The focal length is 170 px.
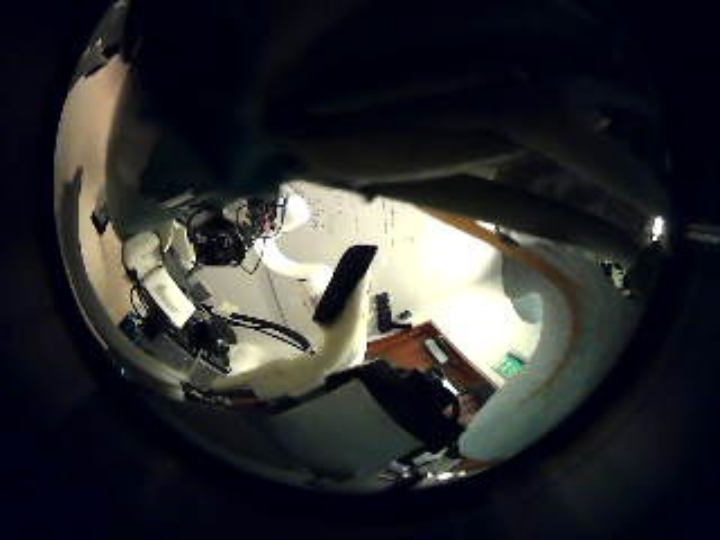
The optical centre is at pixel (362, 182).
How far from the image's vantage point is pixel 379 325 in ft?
3.693

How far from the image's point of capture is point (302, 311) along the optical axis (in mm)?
1065

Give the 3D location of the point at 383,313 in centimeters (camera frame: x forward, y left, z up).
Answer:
(113.3, -16.7, -104.0)

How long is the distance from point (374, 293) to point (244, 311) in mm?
1048

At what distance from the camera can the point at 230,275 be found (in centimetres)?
90.3

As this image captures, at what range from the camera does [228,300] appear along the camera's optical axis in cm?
88.9

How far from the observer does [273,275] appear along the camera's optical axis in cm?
100.0

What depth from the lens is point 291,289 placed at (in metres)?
1.037

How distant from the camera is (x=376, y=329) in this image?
44.54 inches

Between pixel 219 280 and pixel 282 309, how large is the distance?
1.699ft

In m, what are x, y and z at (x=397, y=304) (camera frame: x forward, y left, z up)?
(1.257, -0.298, -1.056)

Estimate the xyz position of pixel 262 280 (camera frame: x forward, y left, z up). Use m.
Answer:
(0.976, 0.701, -0.681)

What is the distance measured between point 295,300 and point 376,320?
0.665 m

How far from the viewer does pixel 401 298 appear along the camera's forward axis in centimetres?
126.8

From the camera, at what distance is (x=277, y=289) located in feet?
3.310
